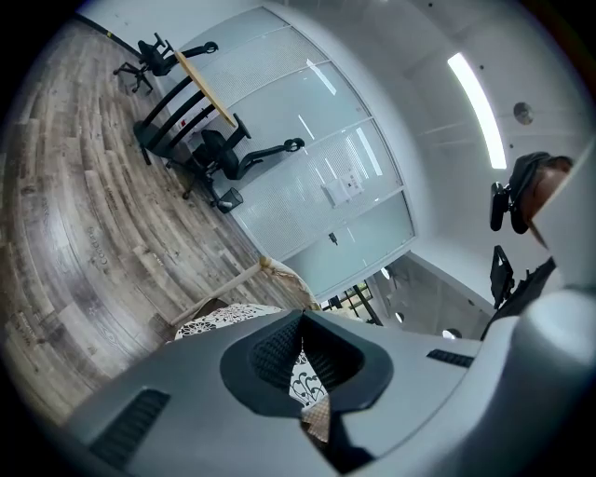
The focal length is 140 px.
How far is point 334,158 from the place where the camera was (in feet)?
5.39

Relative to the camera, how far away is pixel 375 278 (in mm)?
5354

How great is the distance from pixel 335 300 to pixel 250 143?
11.398ft

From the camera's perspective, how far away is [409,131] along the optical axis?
1.50 m

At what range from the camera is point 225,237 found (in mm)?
1413

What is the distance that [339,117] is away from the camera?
146.1cm

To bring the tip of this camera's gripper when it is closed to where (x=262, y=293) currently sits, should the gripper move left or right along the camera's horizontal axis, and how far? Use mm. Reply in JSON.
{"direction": "left", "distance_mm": 417}

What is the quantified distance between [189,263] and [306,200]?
146.7 cm

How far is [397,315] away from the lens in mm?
4722

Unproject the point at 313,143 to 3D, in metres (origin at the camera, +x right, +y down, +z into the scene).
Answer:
(0.166, -1.233, 1.569)

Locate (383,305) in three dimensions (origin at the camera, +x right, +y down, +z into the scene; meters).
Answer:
(3.684, 2.806, 5.470)

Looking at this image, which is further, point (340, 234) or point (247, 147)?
point (340, 234)

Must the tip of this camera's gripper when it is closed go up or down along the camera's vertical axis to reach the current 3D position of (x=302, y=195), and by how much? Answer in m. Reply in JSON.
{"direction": "up", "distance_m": 0.659}

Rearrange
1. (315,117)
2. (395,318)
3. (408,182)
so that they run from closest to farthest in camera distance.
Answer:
1. (315,117)
2. (408,182)
3. (395,318)

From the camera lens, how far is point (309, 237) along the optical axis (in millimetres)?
1978

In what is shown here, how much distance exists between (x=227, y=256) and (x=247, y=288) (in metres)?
0.36

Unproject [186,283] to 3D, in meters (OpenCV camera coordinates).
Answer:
(-0.707, 0.261, 0.728)

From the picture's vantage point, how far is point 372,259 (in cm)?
219.5

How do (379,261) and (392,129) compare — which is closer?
(392,129)

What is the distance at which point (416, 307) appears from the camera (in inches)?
157.33

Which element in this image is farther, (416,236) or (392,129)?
(416,236)

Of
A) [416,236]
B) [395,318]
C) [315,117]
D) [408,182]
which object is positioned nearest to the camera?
[315,117]

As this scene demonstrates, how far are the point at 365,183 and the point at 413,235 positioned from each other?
1.32 meters

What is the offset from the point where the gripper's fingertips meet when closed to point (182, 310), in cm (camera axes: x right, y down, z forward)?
(-66.2, 32.8, 49.5)

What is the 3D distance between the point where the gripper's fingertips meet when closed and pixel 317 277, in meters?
2.21

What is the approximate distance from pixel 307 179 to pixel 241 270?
1.34m

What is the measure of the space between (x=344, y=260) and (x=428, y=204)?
5.829 feet
